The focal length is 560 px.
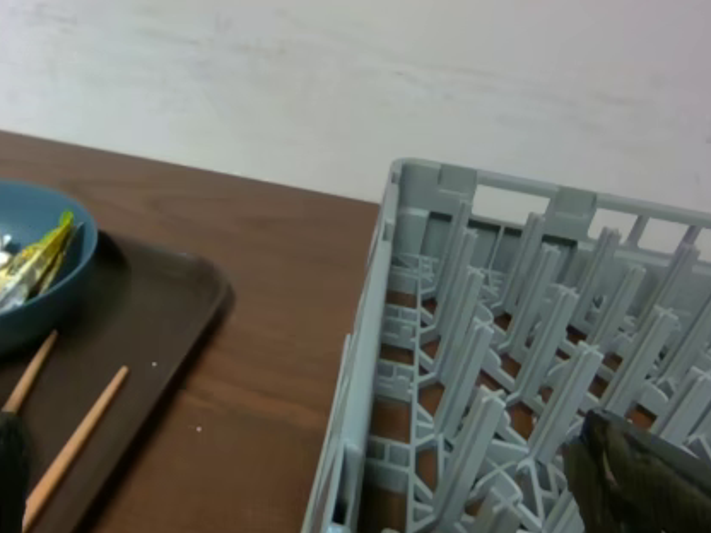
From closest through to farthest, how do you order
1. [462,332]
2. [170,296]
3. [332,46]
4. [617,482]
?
[617,482] < [462,332] < [170,296] < [332,46]

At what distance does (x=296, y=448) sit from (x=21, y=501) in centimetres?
23.6

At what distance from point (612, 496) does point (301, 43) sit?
0.53 m

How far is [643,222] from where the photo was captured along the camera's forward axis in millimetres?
459

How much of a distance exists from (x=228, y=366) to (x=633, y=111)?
0.44 metres

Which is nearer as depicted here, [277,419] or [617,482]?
[617,482]

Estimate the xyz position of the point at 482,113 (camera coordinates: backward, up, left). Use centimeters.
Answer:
(-56.2, 15.1, -12.3)

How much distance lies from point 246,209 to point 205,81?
0.15m

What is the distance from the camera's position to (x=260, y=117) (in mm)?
585

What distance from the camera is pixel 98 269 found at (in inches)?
16.30

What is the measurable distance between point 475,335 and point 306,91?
37.0cm

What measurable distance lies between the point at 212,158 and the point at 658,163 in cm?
45.6

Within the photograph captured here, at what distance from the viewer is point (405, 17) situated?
528mm

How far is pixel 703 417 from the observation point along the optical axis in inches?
14.48

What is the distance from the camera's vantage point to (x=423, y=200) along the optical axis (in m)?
0.46

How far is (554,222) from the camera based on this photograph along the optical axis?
45.9 centimetres

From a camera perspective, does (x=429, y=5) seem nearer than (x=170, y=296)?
No

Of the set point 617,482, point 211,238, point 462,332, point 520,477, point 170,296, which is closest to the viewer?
point 617,482

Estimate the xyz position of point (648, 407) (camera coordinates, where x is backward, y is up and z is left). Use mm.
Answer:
(-384, -91, -188)

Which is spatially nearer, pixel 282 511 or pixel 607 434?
pixel 607 434

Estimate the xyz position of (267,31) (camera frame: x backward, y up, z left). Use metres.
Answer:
(-0.544, 0.235, 0.089)

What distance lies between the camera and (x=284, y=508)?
0.923ft

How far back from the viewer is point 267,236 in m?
0.52
